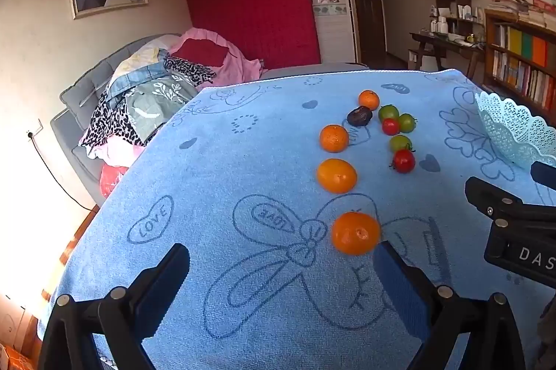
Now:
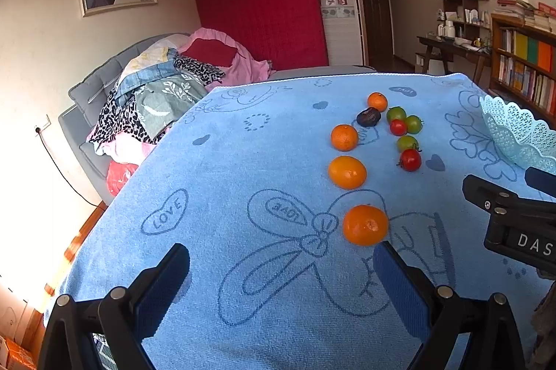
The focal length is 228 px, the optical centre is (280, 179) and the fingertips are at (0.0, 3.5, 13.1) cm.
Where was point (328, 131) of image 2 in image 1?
[317, 131]
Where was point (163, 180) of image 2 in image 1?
[150, 186]
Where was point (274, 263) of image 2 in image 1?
[260, 273]
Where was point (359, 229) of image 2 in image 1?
[348, 237]
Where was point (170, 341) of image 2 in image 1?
[158, 352]
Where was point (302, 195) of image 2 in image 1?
[289, 200]
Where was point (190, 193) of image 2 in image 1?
[176, 199]
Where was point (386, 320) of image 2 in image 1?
[378, 333]
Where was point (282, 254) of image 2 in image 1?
[268, 264]
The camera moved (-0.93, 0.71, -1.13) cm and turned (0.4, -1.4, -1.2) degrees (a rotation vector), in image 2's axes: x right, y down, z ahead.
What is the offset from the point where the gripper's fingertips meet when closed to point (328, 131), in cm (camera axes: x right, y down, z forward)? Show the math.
In image 1: (317, 131)
Lens distortion: small
Corrected for the turn = (317, 131) rotated by (-0.4, 1.4, 1.2) degrees = (324, 133)
Shift in x = 324 - 328 = -4 px, too small to triangulate
Estimated depth: about 35.8 cm
Right of the camera: about 7.7 cm
Down from the camera: about -7.8 cm
From the fingertips = (right, down, depth) - fingertips = (7.7, -7.8, 35.8) - (0.0, 3.5, 13.1) = (7.7, -11.3, 22.7) cm
Between the fingers? no
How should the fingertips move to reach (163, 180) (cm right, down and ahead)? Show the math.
In image 1: (150, 186)
Lens distortion: too large to triangulate
Estimated depth: about 32.1 cm
Right of the camera: about -18.1 cm
Down from the camera: about 0.1 cm
From the fingertips = (right, down, depth) - fingertips = (-18.1, 0.1, 32.1) - (0.0, 3.5, 13.1) = (-18.1, -3.4, 19.0) cm
Between the fingers? no
